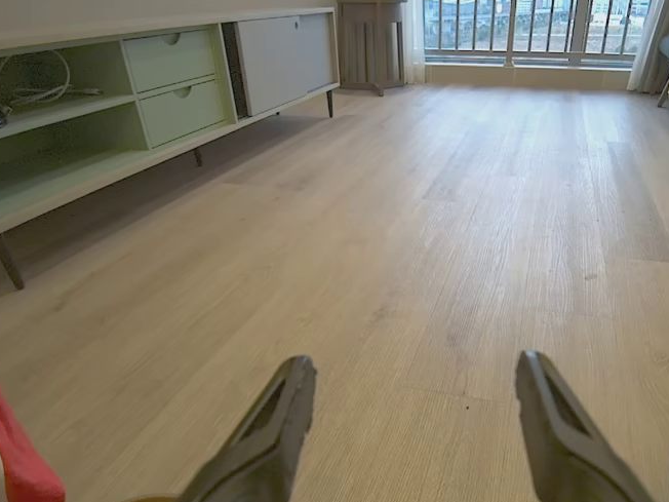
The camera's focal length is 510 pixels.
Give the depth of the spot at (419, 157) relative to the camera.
Looks like 2141 millimetres.
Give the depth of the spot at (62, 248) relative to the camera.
Looks like 1526 millimetres.
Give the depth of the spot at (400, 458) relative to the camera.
Looks like 719 millimetres.
